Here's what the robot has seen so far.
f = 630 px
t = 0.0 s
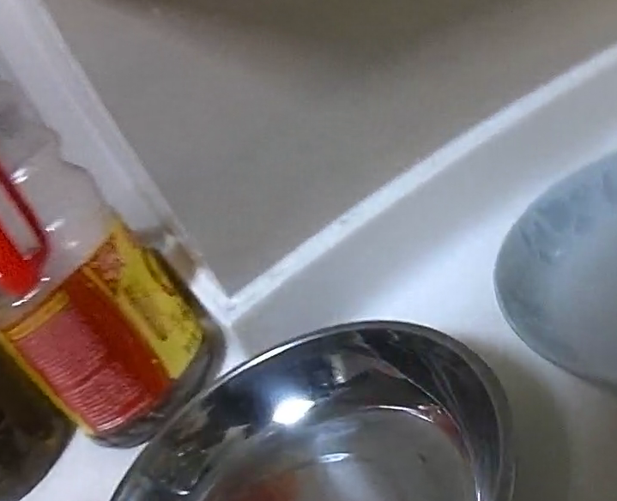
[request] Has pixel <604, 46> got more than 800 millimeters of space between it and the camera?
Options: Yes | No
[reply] No
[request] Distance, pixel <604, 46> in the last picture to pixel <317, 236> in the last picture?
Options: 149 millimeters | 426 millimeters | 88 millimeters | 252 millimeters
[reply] 252 millimeters
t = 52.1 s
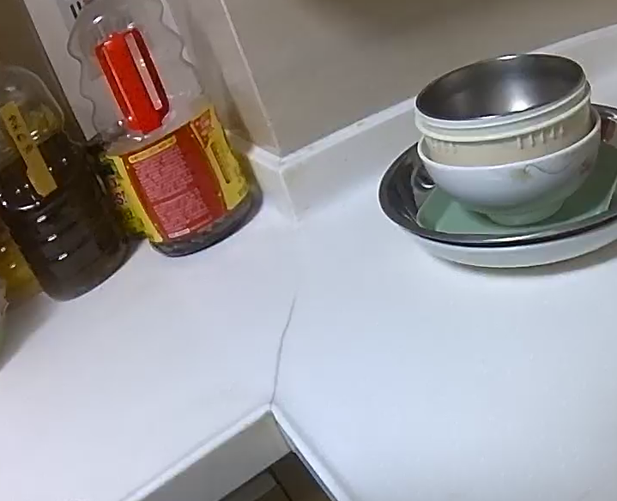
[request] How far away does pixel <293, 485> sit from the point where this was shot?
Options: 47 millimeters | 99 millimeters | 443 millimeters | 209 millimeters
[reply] 443 millimeters
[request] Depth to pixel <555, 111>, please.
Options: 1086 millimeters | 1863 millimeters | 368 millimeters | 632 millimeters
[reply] 368 millimeters
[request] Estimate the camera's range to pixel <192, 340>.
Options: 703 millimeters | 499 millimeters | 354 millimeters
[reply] 499 millimeters
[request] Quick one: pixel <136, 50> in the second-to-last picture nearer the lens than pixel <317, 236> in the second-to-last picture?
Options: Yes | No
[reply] Yes
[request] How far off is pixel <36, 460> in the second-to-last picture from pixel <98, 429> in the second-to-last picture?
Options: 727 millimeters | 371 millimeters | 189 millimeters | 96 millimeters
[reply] 96 millimeters
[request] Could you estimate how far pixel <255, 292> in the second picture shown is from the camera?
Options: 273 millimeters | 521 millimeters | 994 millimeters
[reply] 521 millimeters
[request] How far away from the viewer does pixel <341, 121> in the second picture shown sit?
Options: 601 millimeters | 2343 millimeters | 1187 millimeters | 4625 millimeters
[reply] 601 millimeters
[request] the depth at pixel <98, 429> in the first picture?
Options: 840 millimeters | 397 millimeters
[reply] 397 millimeters
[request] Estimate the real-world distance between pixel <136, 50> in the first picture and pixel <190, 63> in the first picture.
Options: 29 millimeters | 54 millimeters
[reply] 29 millimeters
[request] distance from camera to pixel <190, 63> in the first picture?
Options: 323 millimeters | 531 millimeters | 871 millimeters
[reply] 323 millimeters
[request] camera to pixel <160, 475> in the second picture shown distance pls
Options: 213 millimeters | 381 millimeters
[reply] 381 millimeters
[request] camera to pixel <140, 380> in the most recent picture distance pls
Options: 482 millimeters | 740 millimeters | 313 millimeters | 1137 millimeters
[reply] 482 millimeters
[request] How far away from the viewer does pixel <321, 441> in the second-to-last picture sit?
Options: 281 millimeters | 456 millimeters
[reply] 281 millimeters
